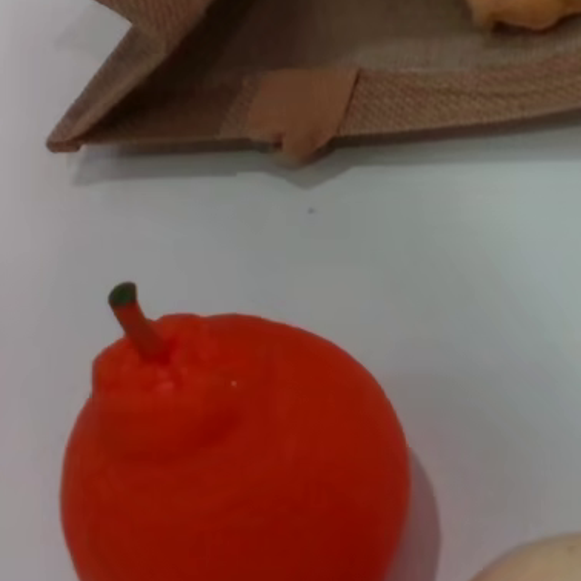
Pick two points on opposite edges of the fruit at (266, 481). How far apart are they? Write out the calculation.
Real span ≈ 8.6 cm
Edges: (73, 429), (403, 518)
Span in the image = √((403 − 73)² + (518 − 429)²) = 342 px
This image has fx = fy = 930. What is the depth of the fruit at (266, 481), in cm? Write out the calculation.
Depth = focal length × real span / span in the image = 930 × 8.6 / 342 = 23.4 cm
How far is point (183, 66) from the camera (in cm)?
40.8
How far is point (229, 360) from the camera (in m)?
0.222
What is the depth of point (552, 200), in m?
0.328
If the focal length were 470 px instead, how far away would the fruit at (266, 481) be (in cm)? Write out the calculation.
Depth = focal length × real span / span in the image = 470 × 8.6 / 342 = 11.8 cm
